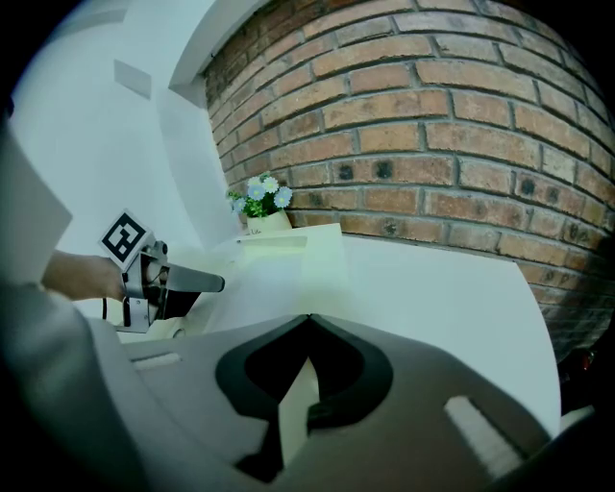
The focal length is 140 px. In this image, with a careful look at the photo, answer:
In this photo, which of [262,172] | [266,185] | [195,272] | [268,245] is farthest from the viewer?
[262,172]

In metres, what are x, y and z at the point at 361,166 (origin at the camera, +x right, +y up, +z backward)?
(0.102, 0.152, -0.257)

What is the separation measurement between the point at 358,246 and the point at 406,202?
0.133m

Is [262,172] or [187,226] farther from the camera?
[187,226]

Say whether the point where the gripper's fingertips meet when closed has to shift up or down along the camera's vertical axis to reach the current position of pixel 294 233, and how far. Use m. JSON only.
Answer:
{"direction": "up", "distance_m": 0.075}

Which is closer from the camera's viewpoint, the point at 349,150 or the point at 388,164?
the point at 388,164

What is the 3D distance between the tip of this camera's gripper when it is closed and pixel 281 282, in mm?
147

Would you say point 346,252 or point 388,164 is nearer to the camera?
point 388,164

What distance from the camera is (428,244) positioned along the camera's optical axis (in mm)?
252

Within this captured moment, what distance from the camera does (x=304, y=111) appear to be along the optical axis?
25.1cm

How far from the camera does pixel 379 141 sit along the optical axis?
216 mm

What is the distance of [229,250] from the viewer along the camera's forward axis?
0.407 meters

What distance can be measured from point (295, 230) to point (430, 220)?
27.1cm

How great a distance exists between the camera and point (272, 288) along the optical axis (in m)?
0.236

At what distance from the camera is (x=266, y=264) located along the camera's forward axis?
30.1 centimetres

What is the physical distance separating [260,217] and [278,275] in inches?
6.64

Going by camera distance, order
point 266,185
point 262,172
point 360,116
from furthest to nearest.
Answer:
point 262,172
point 266,185
point 360,116

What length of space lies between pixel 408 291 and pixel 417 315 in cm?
4.1

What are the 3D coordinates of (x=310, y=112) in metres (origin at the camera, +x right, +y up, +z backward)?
(0.002, 0.278, -0.247)

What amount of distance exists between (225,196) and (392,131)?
0.615 metres

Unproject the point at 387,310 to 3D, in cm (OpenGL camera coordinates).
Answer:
(10.2, -8.8, -16.8)

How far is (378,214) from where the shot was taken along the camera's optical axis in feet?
0.944

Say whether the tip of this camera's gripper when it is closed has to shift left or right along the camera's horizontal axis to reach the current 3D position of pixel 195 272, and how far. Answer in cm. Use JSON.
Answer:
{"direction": "left", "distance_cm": 15.2}

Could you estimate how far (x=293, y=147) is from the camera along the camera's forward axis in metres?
0.311

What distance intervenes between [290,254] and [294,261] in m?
0.031

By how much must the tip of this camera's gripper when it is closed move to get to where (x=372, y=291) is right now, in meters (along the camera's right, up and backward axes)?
(0.100, -0.018, -0.095)

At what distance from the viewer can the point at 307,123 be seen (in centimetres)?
26.3
